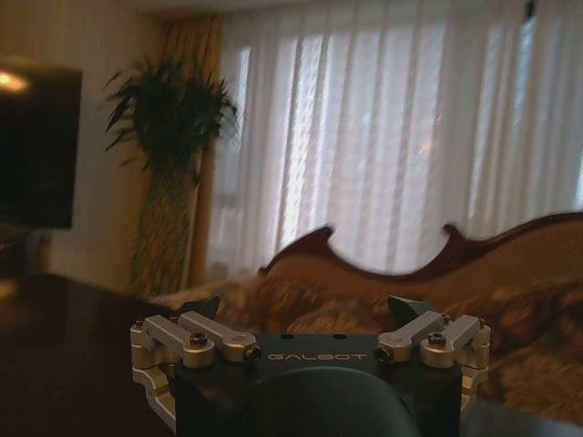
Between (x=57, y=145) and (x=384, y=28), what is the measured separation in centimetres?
208.7

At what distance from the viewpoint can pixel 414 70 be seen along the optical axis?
7.063 ft

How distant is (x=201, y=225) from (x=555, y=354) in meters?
2.209

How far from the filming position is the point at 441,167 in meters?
2.093

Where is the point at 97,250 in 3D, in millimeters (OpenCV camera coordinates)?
(-1379, 214, 2577)

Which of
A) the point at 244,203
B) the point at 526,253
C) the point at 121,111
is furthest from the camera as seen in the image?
the point at 244,203

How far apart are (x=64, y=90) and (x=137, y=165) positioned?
82.6 centimetres

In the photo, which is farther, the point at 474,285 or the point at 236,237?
the point at 236,237

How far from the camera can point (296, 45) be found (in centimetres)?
247.2

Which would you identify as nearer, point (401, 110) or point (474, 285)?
point (474, 285)

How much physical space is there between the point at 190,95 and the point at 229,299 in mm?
1098

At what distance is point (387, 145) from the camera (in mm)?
2216

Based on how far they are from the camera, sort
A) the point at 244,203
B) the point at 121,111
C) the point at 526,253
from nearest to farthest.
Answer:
the point at 526,253
the point at 121,111
the point at 244,203

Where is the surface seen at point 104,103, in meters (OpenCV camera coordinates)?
(-1.264, -0.817, 2.440)

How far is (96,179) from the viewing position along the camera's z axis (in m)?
2.481

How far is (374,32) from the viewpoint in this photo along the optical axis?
7.378 feet

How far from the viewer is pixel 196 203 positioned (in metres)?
2.673

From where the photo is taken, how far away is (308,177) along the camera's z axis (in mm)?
2430

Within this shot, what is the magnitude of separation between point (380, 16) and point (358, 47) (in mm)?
221

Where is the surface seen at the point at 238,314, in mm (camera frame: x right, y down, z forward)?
(-197, 374, 1428)

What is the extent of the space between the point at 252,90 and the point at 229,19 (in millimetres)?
577

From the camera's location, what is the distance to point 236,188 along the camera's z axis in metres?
2.680

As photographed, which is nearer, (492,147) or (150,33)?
(492,147)
